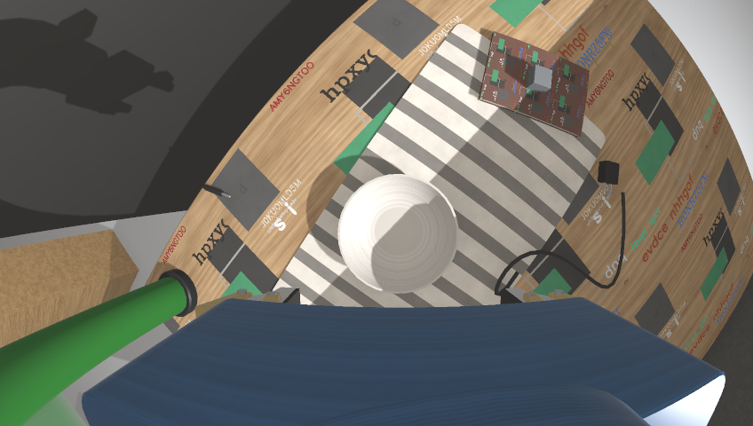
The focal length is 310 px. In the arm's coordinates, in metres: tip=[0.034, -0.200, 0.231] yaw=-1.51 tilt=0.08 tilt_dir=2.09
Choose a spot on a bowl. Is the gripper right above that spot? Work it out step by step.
Bowl: pixel (398, 233)
Where the gripper would land: (405, 226)
Error right in the image: about -0.010 m
Error up in the image: about -0.010 m
Image right, in the arm's axes = (cos(yaw), sin(yaw)) = (cos(-1.51), sin(-1.51)) = (0.061, -0.998)
Image up, in the arm's axes = (-sin(yaw), cos(yaw)) = (0.998, 0.061)
Move = error right * image right + error up * image up = -0.010 * (0.061, -0.998) + (-0.010) * (0.998, 0.061) = (-0.011, 0.009) m
Goal = tip + move = (0.034, -0.200) + (-0.011, 0.009) = (0.023, -0.191) m
Length of the move = sqrt((-0.011)^2 + 0.009^2) = 0.014 m
Lined up (within 0.02 m)? 0.014 < 0.02, so yes
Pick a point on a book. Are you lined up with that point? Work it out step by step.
Book: pixel (527, 102)
Where the gripper would land: (405, 226)
Error right in the image: about 0.180 m
Error up in the image: about 0.184 m
Image right, in the arm's axes = (cos(yaw), sin(yaw)) = (cos(-1.51), sin(-1.51)) = (0.061, -0.998)
Image up, in the arm's axes = (-sin(yaw), cos(yaw)) = (0.998, 0.061)
Move = error right * image right + error up * image up = 0.180 * (0.061, -0.998) + 0.184 * (0.998, 0.061) = (0.195, -0.168) m
Goal = tip + move = (0.034, -0.200) + (0.195, -0.168) = (0.229, -0.368) m
Length of the move = sqrt(0.195^2 + (-0.168)^2) = 0.257 m
Lined up (within 0.02 m)? 0.257 >= 0.02, so no
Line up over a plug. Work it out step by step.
Plug: pixel (215, 191)
Where the gripper would land: (405, 226)
Error right in the image: about -0.304 m
Error up in the image: about 0.050 m
Image right, in the arm's axes = (cos(yaw), sin(yaw)) = (cos(-1.51), sin(-1.51)) = (0.061, -0.998)
Image up, in the arm's axes = (-sin(yaw), cos(yaw)) = (0.998, 0.061)
Move = error right * image right + error up * image up = -0.304 * (0.061, -0.998) + 0.050 * (0.998, 0.061) = (0.031, 0.306) m
Goal = tip + move = (0.034, -0.200) + (0.031, 0.306) = (0.065, 0.106) m
Length of the move = sqrt(0.031^2 + 0.306^2) = 0.308 m
Lined up to begin with (within 0.02 m)? 0.308 >= 0.02, so no
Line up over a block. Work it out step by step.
Block: pixel (539, 79)
Where the gripper would land: (405, 226)
Error right in the image: about 0.188 m
Error up in the image: about 0.212 m
Image right, in the arm's axes = (cos(yaw), sin(yaw)) = (cos(-1.51), sin(-1.51)) = (0.061, -0.998)
Image up, in the arm's axes = (-sin(yaw), cos(yaw)) = (0.998, 0.061)
Move = error right * image right + error up * image up = 0.188 * (0.061, -0.998) + 0.212 * (0.998, 0.061) = (0.223, -0.175) m
Goal = tip + move = (0.034, -0.200) + (0.223, -0.175) = (0.257, -0.375) m
Length of the move = sqrt(0.223^2 + (-0.175)^2) = 0.283 m
Lined up to begin with (within 0.02 m)? 0.283 >= 0.02, so no
